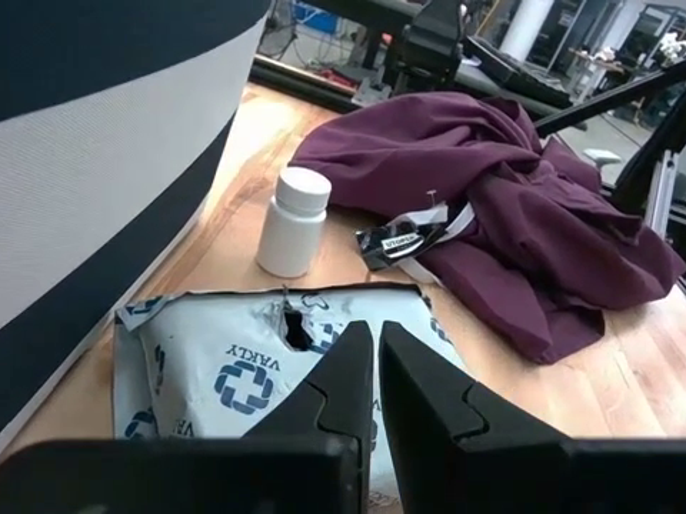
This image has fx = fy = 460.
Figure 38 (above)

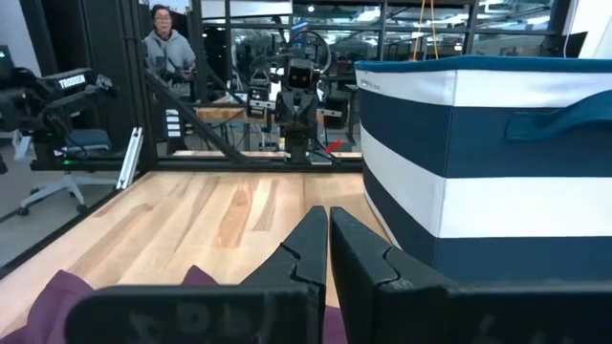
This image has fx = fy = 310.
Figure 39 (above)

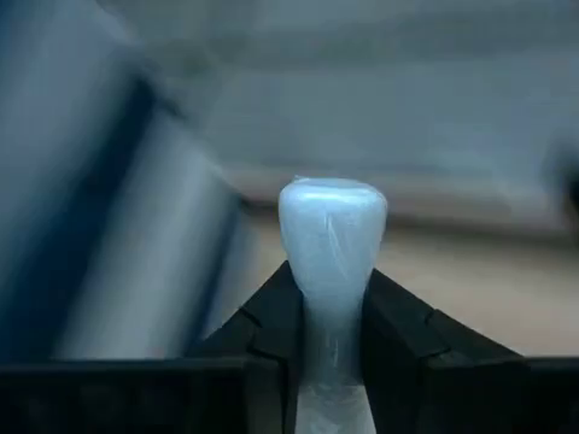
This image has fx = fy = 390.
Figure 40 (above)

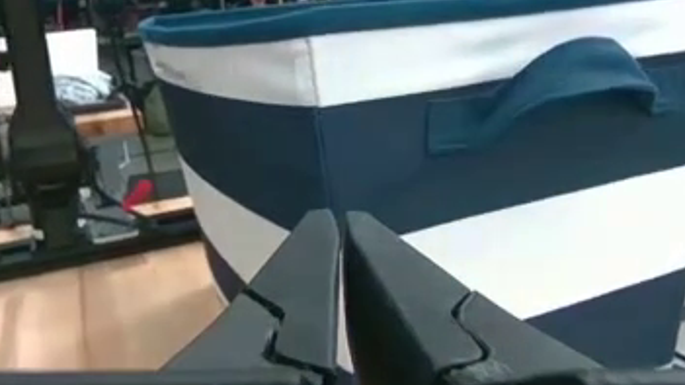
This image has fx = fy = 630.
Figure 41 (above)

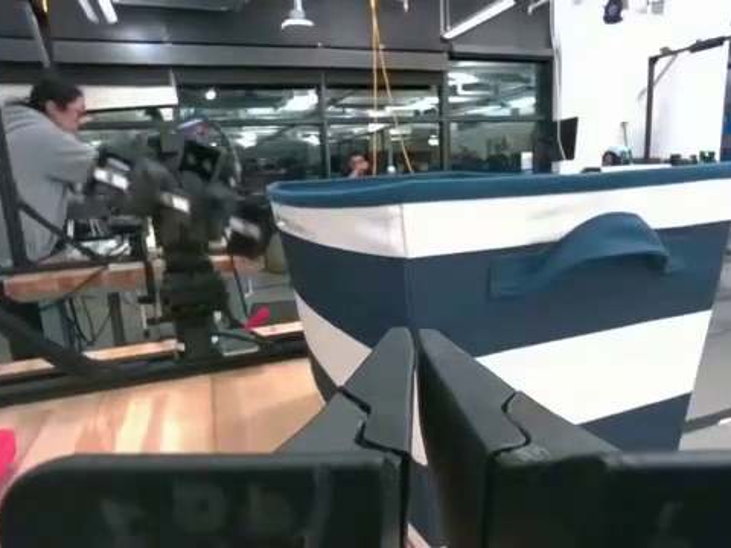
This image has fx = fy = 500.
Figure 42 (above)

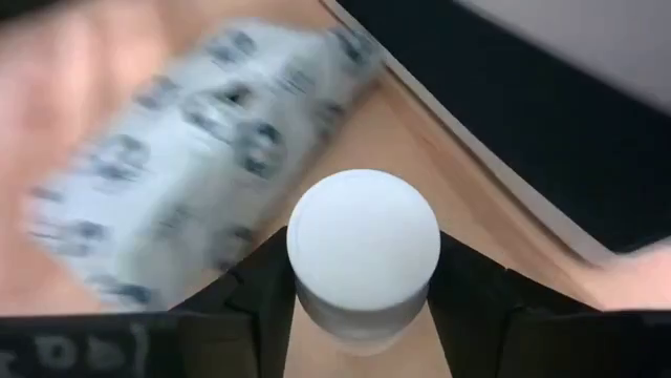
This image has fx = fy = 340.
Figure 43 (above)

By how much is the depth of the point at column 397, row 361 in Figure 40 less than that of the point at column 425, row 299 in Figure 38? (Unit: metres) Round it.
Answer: 0.22 meters
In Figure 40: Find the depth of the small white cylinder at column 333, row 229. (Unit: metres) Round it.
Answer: About 0.09 meters
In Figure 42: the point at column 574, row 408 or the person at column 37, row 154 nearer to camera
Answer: The point at column 574, row 408
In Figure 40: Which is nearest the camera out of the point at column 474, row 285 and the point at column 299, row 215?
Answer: The point at column 299, row 215
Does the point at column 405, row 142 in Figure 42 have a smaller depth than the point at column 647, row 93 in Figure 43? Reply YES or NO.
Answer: NO
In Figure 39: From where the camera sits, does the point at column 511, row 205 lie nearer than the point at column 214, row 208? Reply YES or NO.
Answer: YES
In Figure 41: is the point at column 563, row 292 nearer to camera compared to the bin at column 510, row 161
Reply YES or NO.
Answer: NO
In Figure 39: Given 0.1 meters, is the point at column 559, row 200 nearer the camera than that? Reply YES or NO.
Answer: NO
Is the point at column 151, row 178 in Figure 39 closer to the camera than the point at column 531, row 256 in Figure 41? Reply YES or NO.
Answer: NO
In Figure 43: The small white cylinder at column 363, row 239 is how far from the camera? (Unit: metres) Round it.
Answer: About 0.08 meters
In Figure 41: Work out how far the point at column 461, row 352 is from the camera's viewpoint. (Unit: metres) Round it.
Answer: About 0.06 meters
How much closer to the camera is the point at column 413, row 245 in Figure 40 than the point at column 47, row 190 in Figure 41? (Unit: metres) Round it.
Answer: 0.31 meters
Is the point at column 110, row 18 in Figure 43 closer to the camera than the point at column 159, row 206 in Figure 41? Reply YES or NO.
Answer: YES
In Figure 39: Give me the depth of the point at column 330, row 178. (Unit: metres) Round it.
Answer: About 0.75 meters
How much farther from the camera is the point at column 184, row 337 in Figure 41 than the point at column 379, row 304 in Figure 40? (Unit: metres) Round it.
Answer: 0.46 meters
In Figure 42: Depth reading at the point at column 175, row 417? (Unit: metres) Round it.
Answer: About 0.59 meters
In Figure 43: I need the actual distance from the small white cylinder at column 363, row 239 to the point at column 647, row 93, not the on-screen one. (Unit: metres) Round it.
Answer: About 0.07 meters
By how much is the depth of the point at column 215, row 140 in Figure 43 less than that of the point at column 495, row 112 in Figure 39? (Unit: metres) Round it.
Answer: 0.10 meters
